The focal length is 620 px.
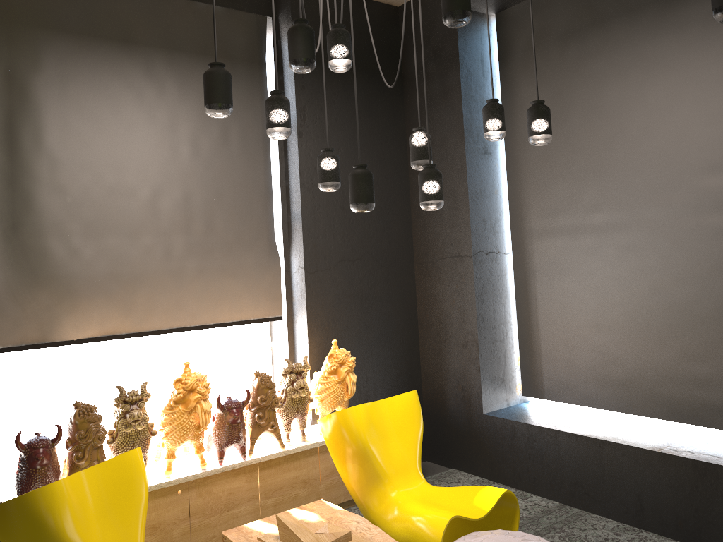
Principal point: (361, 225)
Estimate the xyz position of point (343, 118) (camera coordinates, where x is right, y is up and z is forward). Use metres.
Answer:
(-0.15, 0.87, 5.05)

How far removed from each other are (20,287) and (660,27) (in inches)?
171

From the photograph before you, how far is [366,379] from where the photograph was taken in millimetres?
4980

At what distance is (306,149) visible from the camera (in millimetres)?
4813

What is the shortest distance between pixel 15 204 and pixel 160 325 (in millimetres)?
1189

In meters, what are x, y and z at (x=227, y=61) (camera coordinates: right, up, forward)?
(-1.01, 1.25, 4.72)

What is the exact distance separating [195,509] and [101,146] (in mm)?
2354

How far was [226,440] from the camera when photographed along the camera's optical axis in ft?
12.4

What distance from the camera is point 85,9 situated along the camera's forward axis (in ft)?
13.5

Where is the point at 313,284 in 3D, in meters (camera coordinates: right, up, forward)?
(-0.36, -0.44, 4.76)

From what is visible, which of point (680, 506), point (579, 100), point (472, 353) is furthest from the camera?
point (472, 353)

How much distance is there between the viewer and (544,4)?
480 centimetres

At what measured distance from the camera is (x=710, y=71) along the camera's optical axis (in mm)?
3826

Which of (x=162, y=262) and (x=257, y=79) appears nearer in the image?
(x=162, y=262)

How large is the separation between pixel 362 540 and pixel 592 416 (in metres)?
2.17

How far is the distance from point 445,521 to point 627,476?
1.44 metres

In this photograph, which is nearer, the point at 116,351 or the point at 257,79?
the point at 116,351

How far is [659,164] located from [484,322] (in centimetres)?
171

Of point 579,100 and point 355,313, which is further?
point 355,313

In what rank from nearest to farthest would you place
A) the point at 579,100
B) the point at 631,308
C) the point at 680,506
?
1. the point at 680,506
2. the point at 631,308
3. the point at 579,100

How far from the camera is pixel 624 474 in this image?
12.6 ft

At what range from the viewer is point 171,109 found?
4430 mm

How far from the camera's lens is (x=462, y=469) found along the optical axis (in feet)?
16.2
